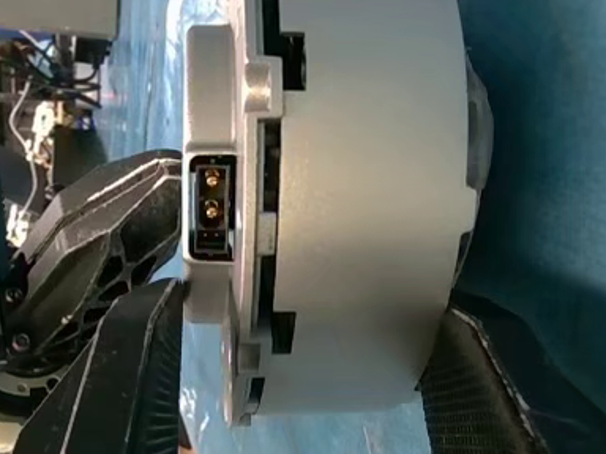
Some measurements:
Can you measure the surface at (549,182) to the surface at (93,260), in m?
0.087
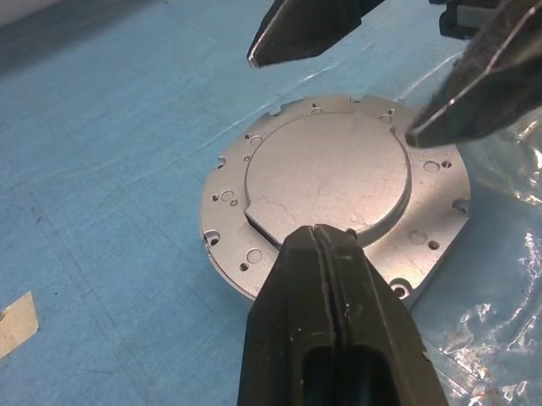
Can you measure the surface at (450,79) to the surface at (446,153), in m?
0.062
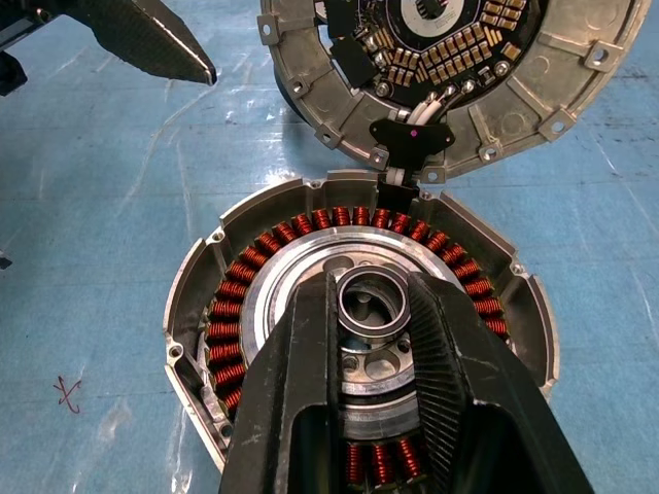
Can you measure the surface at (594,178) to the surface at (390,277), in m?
0.142
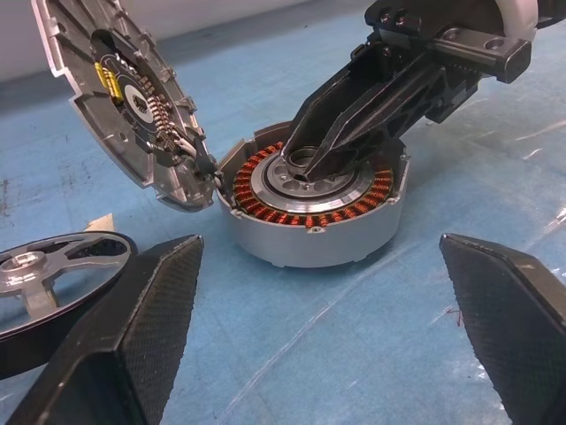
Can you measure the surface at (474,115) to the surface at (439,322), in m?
0.199
